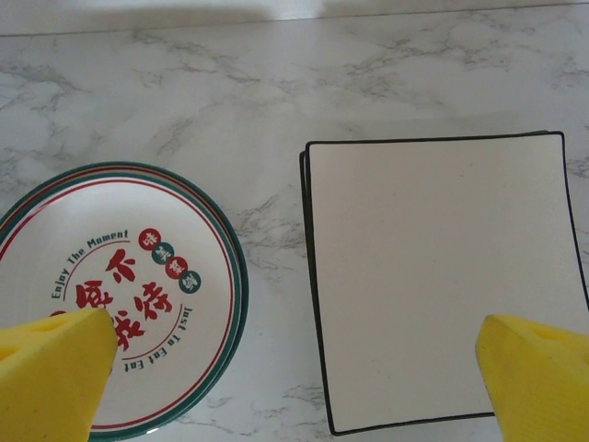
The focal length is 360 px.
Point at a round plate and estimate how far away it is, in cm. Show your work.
Pixel: (110, 295)
Edge pixels: (44, 183), (208, 392)
Span in the image = √((208 - 44)² + (392 - 183)²) = 266 px
Physical span ≈ 19.1 cm
Depth = focal length × physical span / span in the image = 360 × 19.1 / 266 = 25.8 cm
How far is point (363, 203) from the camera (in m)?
0.29
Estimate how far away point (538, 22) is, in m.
0.35
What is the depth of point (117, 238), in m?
0.27
